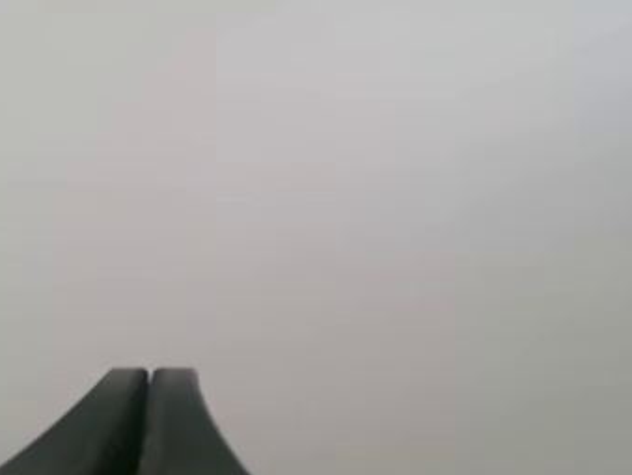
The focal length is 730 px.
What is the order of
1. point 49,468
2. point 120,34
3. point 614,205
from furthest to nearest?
point 614,205 > point 120,34 > point 49,468

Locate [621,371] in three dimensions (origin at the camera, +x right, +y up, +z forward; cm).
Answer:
(19.4, -8.6, 48.9)

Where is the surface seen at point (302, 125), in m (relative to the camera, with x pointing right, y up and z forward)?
(-0.009, 0.070, 0.451)

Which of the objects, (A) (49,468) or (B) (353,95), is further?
(B) (353,95)

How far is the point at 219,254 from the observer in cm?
45.0

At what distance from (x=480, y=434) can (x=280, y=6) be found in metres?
0.300

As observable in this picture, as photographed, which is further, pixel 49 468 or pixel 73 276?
pixel 73 276

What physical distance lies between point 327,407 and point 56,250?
7.76 inches

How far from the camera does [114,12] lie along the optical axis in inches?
17.19

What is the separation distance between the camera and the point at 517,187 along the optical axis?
47.0 cm

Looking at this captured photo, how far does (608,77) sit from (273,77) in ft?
0.692

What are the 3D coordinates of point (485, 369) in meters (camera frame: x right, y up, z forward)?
(0.106, -0.084, 0.478)

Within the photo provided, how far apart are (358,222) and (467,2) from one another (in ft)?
0.506

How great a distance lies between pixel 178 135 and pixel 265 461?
214 millimetres

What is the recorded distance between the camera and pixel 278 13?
45.0 centimetres

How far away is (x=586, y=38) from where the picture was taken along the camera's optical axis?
47.3 centimetres

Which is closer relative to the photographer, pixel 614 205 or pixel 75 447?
pixel 75 447

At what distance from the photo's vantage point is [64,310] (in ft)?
1.447

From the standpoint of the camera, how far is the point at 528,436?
1.591 ft

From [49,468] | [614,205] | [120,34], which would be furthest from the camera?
[614,205]

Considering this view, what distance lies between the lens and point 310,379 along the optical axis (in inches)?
18.27

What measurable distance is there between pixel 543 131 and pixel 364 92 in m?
0.115

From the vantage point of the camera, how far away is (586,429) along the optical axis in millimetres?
489
